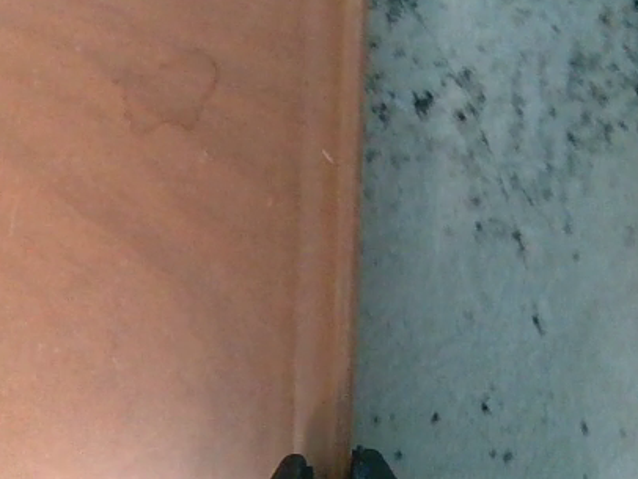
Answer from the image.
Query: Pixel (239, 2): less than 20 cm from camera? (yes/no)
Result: Yes.
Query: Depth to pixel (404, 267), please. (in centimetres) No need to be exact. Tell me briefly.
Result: The distance between the lens and pixel (404, 267) is 9 cm.
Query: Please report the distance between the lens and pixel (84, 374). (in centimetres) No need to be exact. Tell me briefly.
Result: The distance from the camera to pixel (84, 374) is 10 cm.
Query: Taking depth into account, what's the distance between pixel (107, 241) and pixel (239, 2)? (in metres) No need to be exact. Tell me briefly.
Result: Going straight from pixel (107, 241) to pixel (239, 2) covers 0.04 m.
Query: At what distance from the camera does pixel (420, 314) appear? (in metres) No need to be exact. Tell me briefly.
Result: Seen from the camera, pixel (420, 314) lies at a depth of 0.09 m.
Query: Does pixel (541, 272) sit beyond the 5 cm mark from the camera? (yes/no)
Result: Yes.
